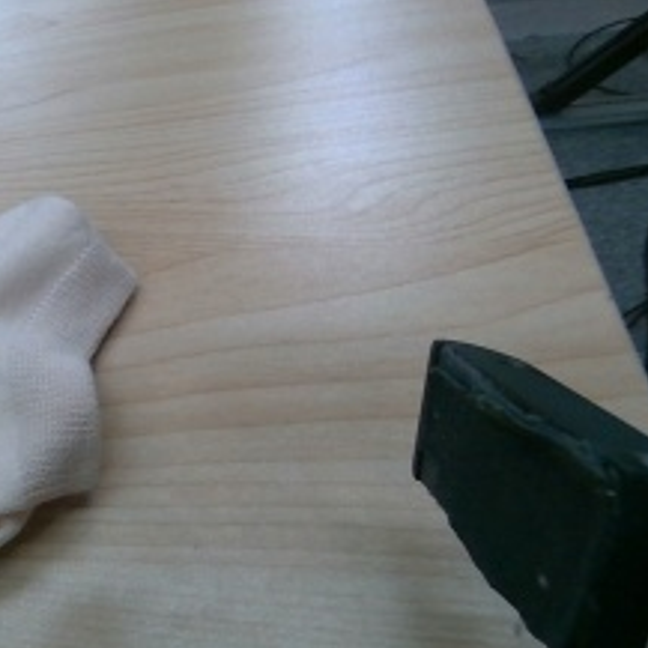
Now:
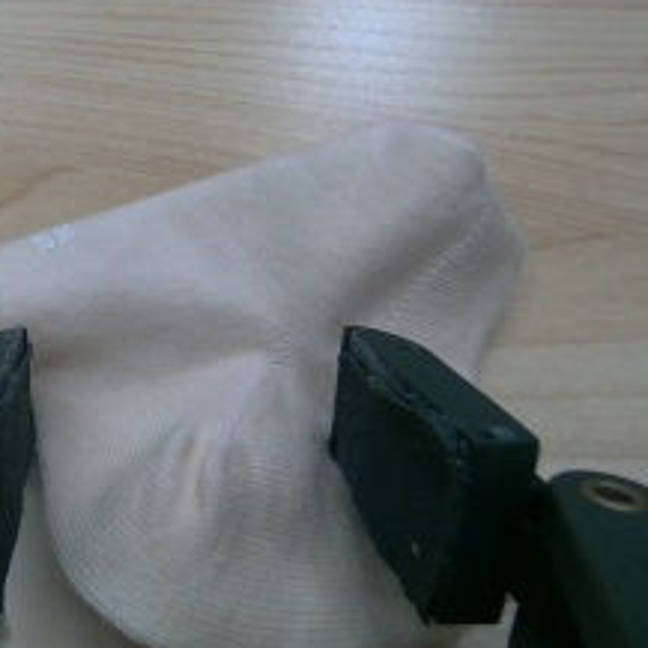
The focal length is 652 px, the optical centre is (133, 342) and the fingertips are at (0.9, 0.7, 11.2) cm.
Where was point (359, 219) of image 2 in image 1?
[6, 257]
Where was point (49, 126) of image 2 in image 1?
out of view
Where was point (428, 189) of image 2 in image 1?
[47, 231]
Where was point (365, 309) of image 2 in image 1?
[10, 314]
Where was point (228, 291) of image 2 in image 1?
out of view
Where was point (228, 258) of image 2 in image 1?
out of view
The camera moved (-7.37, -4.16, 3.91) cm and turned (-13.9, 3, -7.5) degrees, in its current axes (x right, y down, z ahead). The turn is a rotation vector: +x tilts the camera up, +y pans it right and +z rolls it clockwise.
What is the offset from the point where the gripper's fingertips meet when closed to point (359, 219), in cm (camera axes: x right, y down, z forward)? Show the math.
In image 1: (6, 257)
Lens distortion: small
Corrected for the turn = (6, 257) rotated by (13.9, -3, 7.5) degrees = (-16, 66)
Shift in x = -16 - 359 = -375 px
Pixels from centre = -16 - 133 = -149 px
Depth = (focal length × move right - pixels from centre × move ahead) / shift = (652 × (-7.37) - (-149) × 3.91) / (-375) = (-4805.24 - (-582.59)) / (-375) = -4222.65 / (-375) = 11.3 cm
Right of the camera = (x - centre x) × depth / focal length = (359 - 133) × 11.3 / 652 = 3.9 cm
Down from the camera = (y - centre y) × depth / focal length = (219 - 342) × 11.3 / 652 = -2.1 cm
Offset = (right, down, depth) - fingertips = (3.9, -2.1, 11.3) - (0.9, 0.7, 11.2) = (3.0, -2.8, 0.1) cm
Would closing now pinch that exact spot? no
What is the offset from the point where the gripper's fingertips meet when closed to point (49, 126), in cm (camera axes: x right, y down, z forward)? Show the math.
In image 1: out of view, so can't triangulate
Depth ≈ 15.0 cm
Right of the camera = (x - centre x) × depth / focal length = (49 - 133) × 15.0 / 652 = -1.9 cm
Down from the camera = (y - centre y) × depth / focal length = (126 - 342) × 15.0 / 652 = -5.0 cm
Offset = (right, down, depth) - fingertips = (-1.9, -5.0, 15.0) - (0.9, 0.7, 11.2) = (-2.8, -5.7, 3.8) cm
Would closing now pinch that exact spot? no
